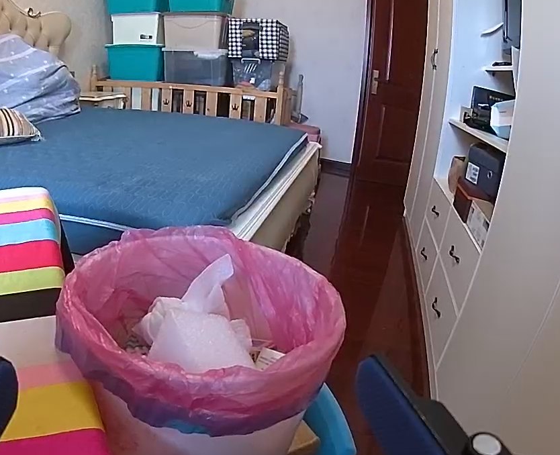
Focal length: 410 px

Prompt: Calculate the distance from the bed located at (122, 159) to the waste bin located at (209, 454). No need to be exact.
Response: About 116 centimetres

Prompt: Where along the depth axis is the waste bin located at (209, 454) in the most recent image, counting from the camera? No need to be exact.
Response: About 27 centimetres

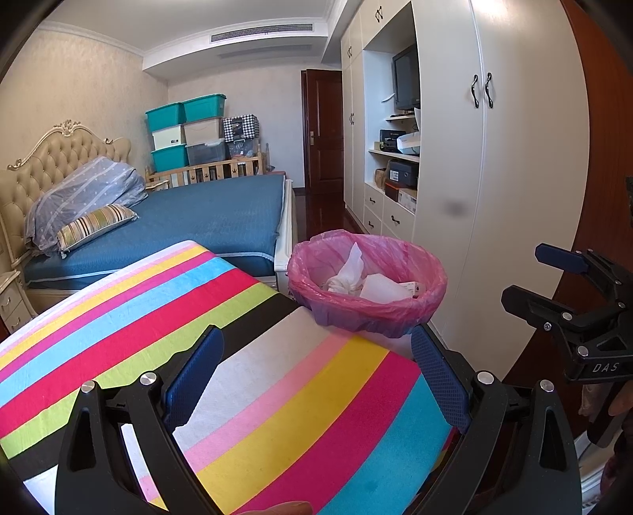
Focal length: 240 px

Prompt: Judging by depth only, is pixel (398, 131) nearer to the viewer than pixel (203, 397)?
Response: No

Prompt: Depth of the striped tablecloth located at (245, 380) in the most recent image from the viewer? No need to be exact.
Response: About 21 centimetres

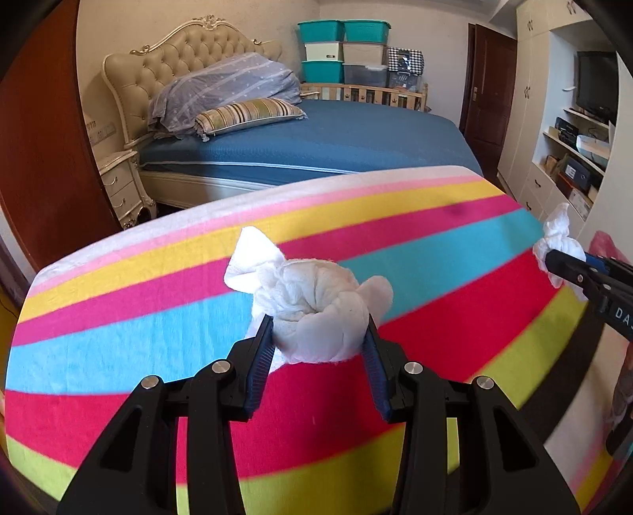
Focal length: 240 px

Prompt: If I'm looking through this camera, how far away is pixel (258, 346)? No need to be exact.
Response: About 9 centimetres

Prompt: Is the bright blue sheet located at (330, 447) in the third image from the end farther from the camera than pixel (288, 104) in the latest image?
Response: No

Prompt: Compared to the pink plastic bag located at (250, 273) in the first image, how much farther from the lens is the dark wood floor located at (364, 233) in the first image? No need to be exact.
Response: About 224 centimetres

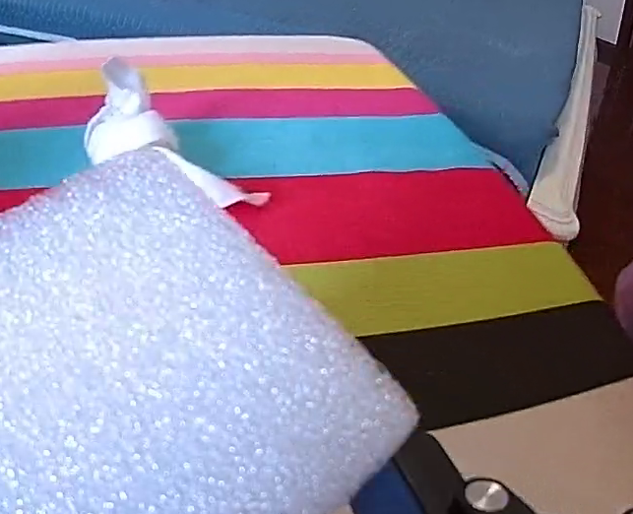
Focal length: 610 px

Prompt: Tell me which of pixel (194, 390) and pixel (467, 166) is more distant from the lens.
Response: Pixel (467, 166)

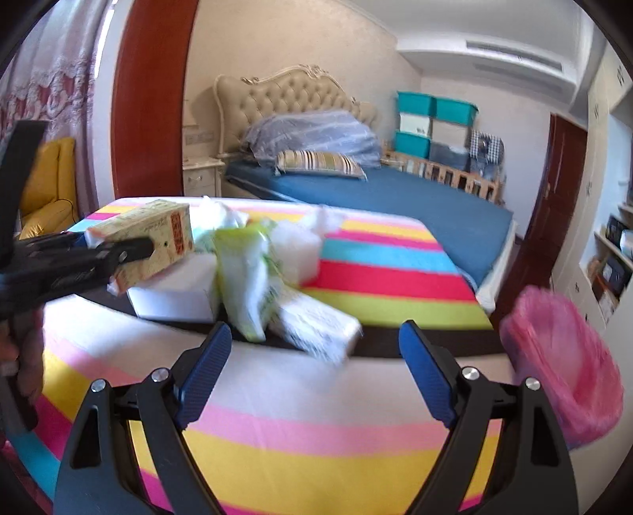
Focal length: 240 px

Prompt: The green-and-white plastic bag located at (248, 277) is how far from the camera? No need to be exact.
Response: About 17 centimetres

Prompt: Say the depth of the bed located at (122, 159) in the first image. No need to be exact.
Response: About 126 centimetres

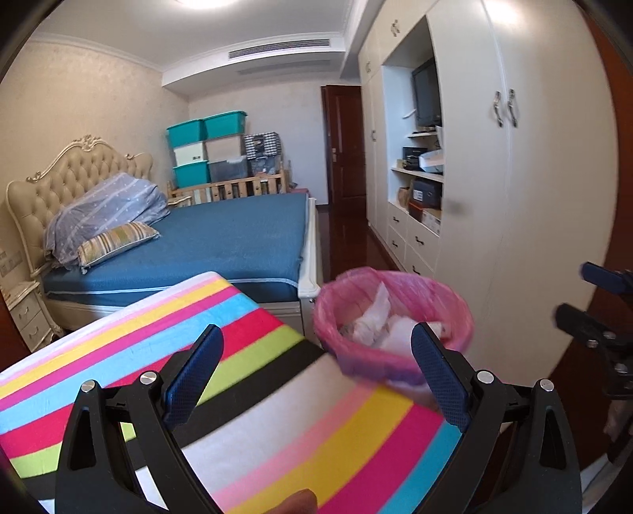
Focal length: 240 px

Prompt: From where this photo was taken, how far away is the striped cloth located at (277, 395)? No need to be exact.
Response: About 24 centimetres

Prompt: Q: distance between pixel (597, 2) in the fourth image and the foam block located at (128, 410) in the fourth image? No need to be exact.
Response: About 410 centimetres

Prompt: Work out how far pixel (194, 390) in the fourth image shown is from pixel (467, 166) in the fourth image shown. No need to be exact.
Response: About 29 centimetres

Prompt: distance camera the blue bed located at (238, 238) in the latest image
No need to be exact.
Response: About 112 centimetres

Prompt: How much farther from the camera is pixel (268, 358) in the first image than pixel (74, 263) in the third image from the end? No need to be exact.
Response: 29 centimetres

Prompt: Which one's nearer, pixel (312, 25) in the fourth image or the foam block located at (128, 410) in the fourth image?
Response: The foam block located at (128, 410) in the fourth image

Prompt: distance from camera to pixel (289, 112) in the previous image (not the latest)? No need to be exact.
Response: About 199 centimetres

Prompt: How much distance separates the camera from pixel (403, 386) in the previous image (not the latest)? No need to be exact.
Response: About 16 centimetres

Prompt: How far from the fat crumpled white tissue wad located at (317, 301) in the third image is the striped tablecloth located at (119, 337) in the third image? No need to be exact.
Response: About 17 centimetres

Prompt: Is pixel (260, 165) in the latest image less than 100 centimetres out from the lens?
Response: No

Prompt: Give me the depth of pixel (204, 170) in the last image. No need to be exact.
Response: About 296 centimetres

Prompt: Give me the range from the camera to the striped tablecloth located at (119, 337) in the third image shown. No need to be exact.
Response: About 14 centimetres

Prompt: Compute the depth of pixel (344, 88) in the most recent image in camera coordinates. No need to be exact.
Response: About 309 centimetres

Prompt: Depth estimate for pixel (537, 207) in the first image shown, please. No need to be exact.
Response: About 75 centimetres

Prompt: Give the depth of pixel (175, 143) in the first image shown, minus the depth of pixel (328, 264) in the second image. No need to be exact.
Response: 111 centimetres

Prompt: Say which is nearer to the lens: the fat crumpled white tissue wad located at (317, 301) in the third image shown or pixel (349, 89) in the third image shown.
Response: The fat crumpled white tissue wad located at (317, 301) in the third image shown

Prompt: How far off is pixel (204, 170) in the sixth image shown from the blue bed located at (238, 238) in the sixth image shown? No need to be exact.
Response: About 247 centimetres

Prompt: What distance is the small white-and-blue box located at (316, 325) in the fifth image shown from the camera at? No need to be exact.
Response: About 17 centimetres

